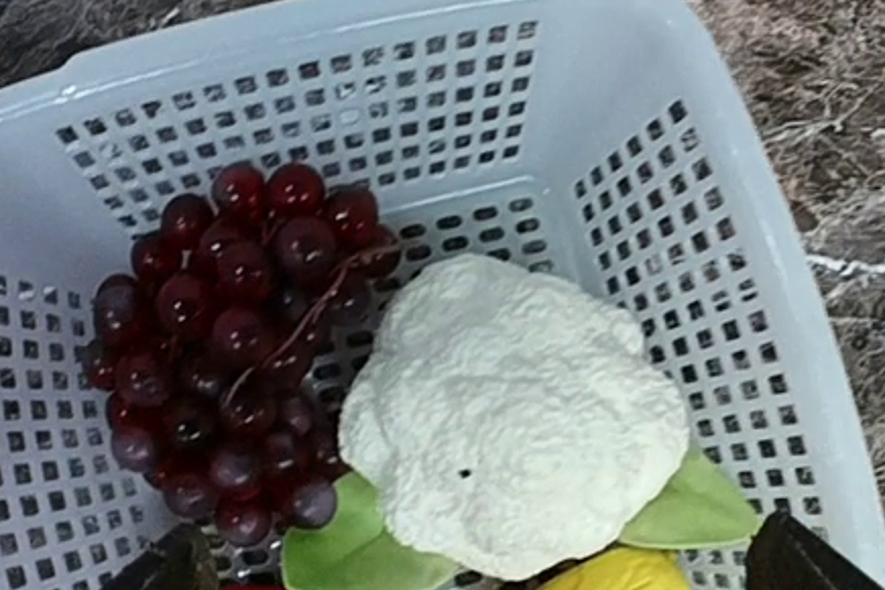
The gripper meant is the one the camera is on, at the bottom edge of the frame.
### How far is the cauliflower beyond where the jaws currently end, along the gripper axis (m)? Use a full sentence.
For the fingertips to be even with the cauliflower, the arm must advance 0.087 m.

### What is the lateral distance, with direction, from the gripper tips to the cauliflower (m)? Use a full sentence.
To be in line with the cauliflower, the fingertips should slide 0.009 m to the right.

